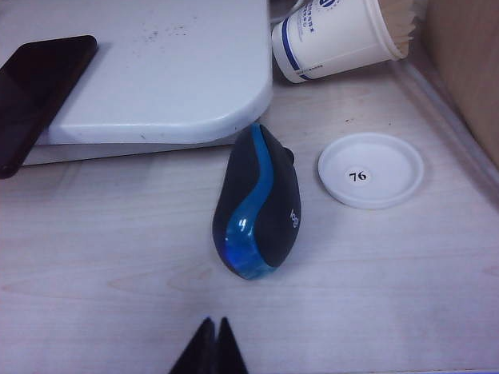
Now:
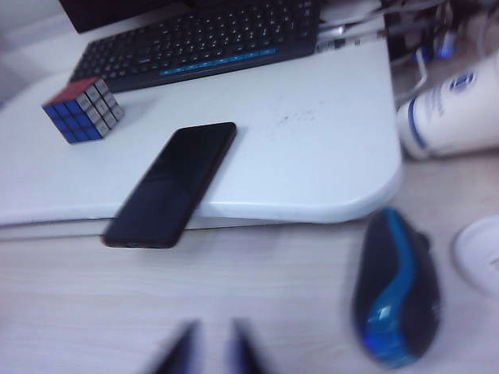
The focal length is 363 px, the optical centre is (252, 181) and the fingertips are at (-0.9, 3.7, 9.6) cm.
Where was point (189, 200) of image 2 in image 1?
[34, 123]
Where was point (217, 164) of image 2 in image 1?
[70, 83]
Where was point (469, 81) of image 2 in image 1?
out of view
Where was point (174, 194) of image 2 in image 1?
[16, 118]
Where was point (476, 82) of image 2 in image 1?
out of view
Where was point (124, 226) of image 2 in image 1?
out of view
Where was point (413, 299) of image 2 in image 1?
[270, 208]
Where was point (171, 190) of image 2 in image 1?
[12, 114]
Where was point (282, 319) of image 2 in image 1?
[149, 247]
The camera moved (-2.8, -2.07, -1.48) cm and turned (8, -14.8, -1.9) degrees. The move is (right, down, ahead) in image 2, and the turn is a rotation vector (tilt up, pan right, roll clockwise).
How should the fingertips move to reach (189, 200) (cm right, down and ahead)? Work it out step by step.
Match in image 1: (34, 123)
Lens distortion: small
Without the rotation = (34, 123) rotated by (-8, 14.8, 1.9) degrees = (149, 173)
Shift in x = 149 - 189 = -40 px
Pixels from centre = 149 - 252 = -103 px
Depth = (focal length × move right - pixels from centre × move ahead) / shift = (363 × (-2.8) - (-103) × (-1.48)) / (-40) = (-1016.4 - 152.44) / (-40) = -1168.84 / (-40) = 29.2 cm
Right of the camera = (x - centre x) × depth / focal length = (189 - 252) × 29.2 / 363 = -5.1 cm
Down from the camera = (y - centre y) × depth / focal length = (200 - 181) × 29.2 / 363 = 1.5 cm
Offset = (right, down, depth) - fingertips = (-5.1, 1.5, 29.2) - (-0.9, 3.7, 9.6) = (-4.2, -2.2, 19.6) cm
Between the fingers? no
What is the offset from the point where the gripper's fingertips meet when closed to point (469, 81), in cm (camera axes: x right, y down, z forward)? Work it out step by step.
Match in image 1: out of view, so can't triangulate
Estimated depth ≈ 27.1 cm
Right of the camera = (x - centre x) × depth / focal length = (469 - 252) × 27.1 / 363 = 16.2 cm
Down from the camera = (y - centre y) × depth / focal length = (81 - 181) × 27.1 / 363 = -7.5 cm
Offset = (right, down, depth) - fingertips = (16.2, -7.5, 27.1) - (-0.9, 3.7, 9.6) = (17.1, -11.2, 17.5) cm
Between the fingers? no
